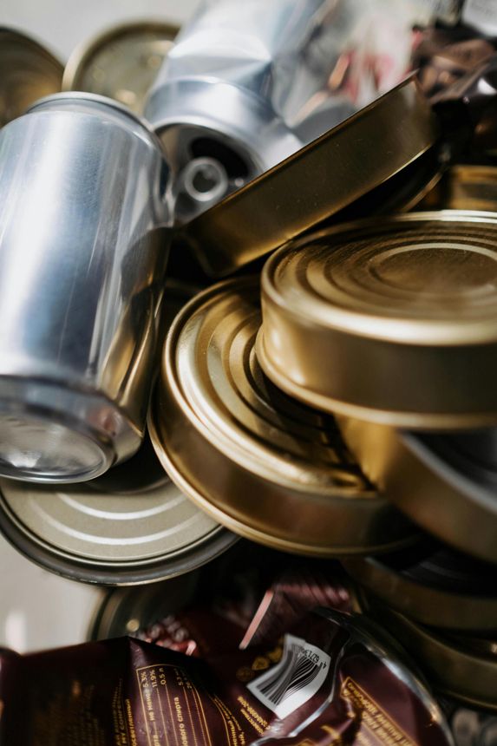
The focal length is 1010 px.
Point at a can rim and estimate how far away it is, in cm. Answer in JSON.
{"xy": [99, 101], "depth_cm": 39.4}
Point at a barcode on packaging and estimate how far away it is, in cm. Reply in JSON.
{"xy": [291, 677], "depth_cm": 37.6}
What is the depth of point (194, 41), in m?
0.451
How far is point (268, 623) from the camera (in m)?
0.413
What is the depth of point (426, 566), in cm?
38.3
